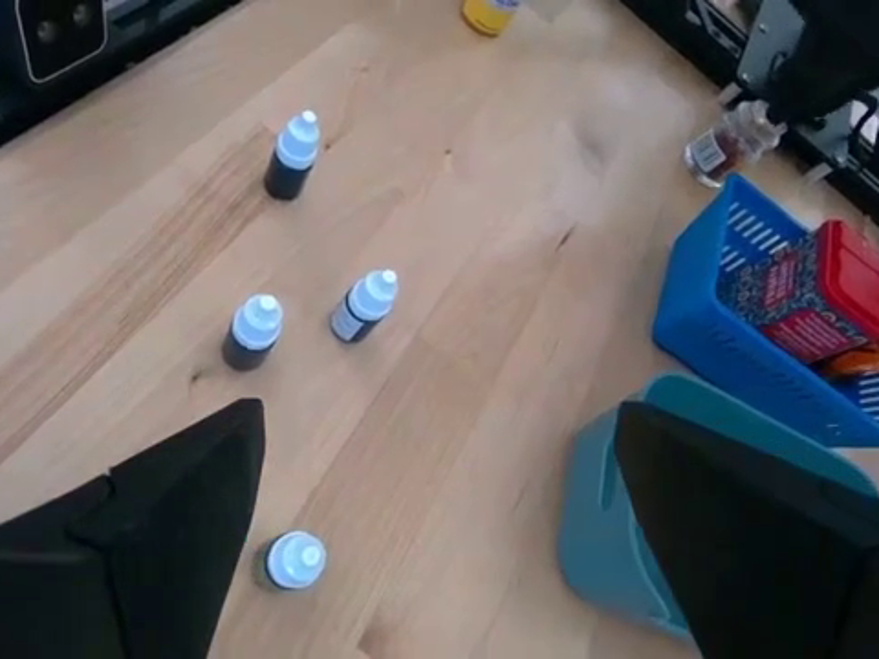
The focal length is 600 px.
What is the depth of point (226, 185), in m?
0.28
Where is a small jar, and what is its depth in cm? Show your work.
Position in the image: (742, 138)
Opposite edges: (718, 123), (746, 161)
Span in the image = sqrt((746 - 718)^2 + (161 - 123)^2) = 47 px
Real span: about 3.4 cm
Depth = focal length * real span / span in the image = 600 * 3.4 / 47 = 43.4 cm
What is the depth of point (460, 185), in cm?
34.4
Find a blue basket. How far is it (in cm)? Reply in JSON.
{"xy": [856, 412], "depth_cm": 30.7}
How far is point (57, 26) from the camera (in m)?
0.24
